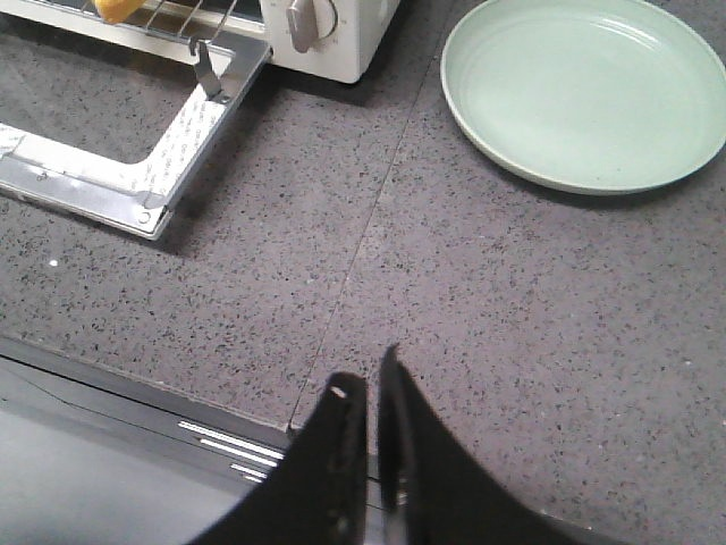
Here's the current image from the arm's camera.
How far are the spot at column 707, row 501 and the spot at column 672, row 144 from each other in inches? No need to be exact. Answer: 9
Can you measure the spot at column 365, row 48 to the spot at column 239, row 296 in inches? No need to be exact. Answer: 7
How far from the spot at column 487, row 186 is the spot at column 272, row 383 in inches? No need to be exact. Answer: 7
The spot at column 272, row 383 — depth in inches? No need to be exact. Answer: 12
